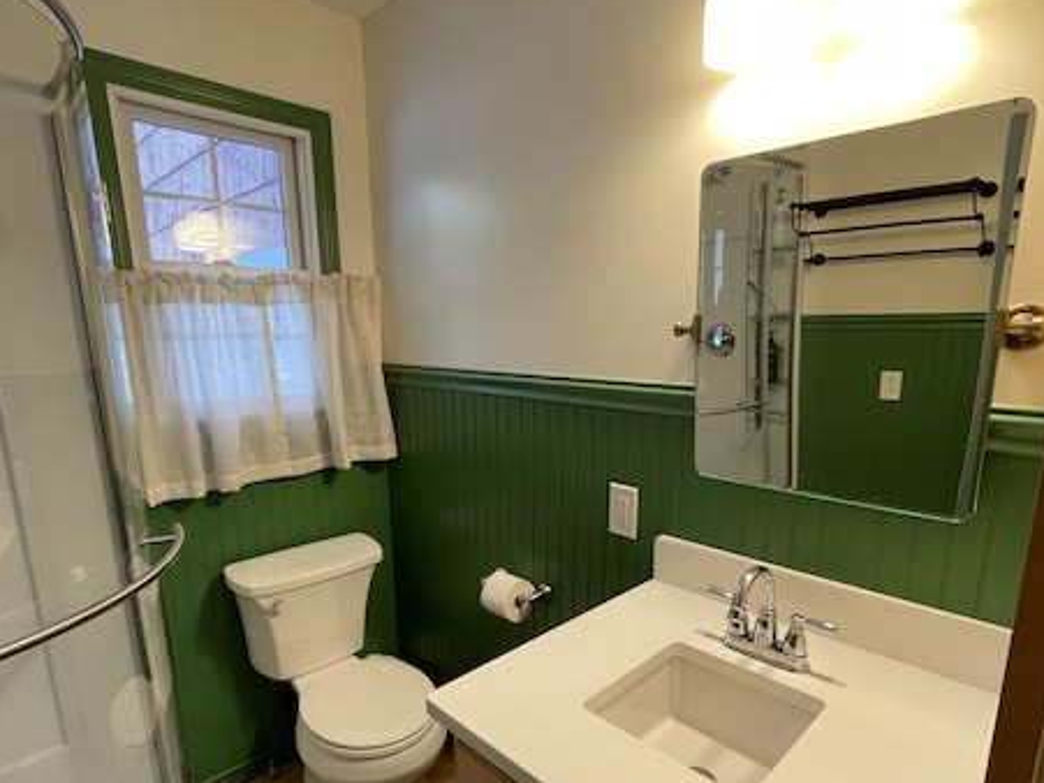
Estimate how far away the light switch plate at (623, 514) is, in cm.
148.5
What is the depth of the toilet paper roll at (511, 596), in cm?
162.5
